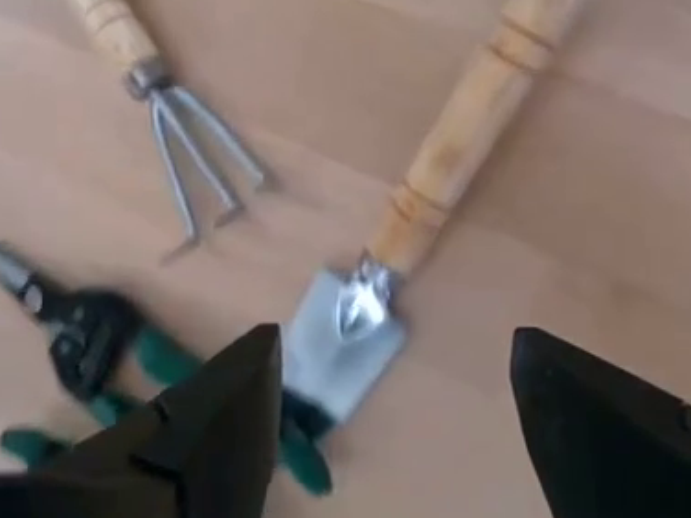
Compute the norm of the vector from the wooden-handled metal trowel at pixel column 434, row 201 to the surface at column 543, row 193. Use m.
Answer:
They're about 0.033 m apart.
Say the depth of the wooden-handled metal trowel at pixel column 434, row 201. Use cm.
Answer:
Looks like 16.5 cm.
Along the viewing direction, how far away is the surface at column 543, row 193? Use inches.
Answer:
6.8 in, roughly.
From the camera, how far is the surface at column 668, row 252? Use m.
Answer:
I'd say 0.163 m.
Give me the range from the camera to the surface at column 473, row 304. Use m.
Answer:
About 0.182 m.
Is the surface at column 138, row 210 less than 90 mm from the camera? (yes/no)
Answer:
no
